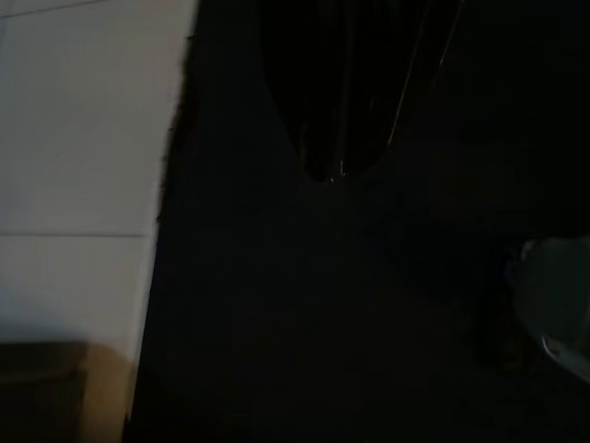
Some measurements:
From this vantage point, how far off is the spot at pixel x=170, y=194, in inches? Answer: 23.1
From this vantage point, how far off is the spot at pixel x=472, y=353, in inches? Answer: 18.6
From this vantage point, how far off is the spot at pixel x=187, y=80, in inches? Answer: 24.9
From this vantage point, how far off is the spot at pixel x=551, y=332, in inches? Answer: 9.3
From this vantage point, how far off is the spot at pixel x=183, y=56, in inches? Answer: 25.7
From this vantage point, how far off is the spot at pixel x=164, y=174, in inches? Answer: 23.6
